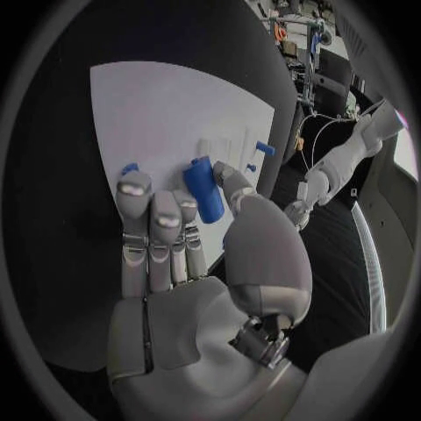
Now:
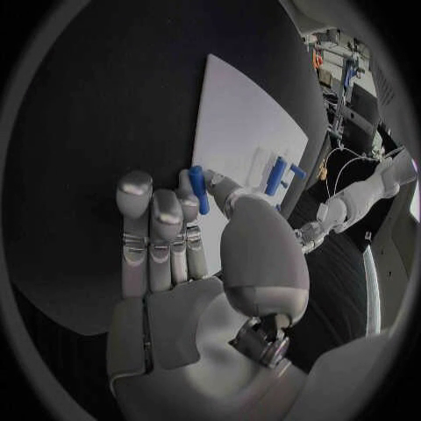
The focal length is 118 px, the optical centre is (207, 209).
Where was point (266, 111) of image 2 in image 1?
[201, 93]
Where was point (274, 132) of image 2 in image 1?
[221, 115]
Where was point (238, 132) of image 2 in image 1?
[162, 133]
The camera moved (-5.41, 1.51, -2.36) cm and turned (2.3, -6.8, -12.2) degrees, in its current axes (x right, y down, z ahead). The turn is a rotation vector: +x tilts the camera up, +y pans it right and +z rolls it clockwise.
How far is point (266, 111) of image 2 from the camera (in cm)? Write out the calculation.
Same point in image 1: (201, 93)
Lens distortion: too large to triangulate
Estimated depth ≈ 13.1 cm
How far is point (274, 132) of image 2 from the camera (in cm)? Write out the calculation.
Same point in image 1: (221, 115)
Lens distortion: too large to triangulate
Estimated depth ≈ 16.0 cm
